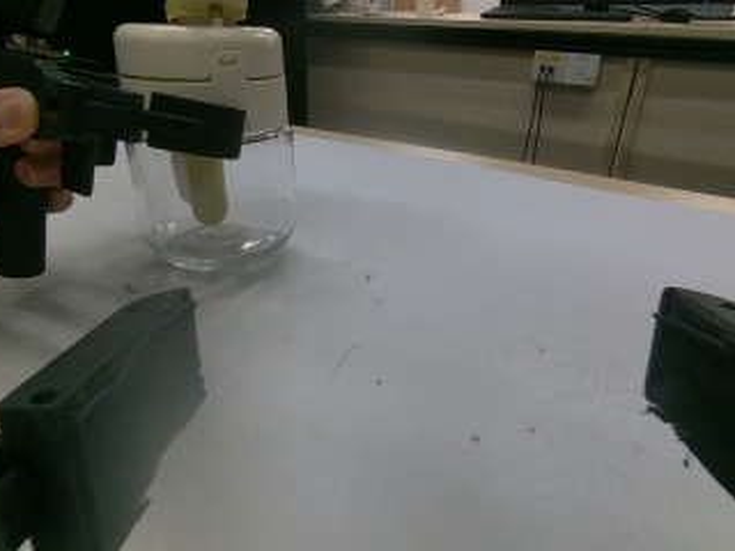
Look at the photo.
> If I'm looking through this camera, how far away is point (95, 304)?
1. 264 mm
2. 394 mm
1
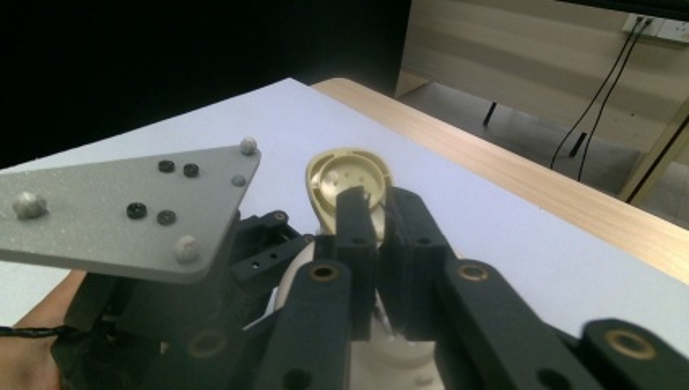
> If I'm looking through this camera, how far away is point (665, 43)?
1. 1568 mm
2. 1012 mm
2
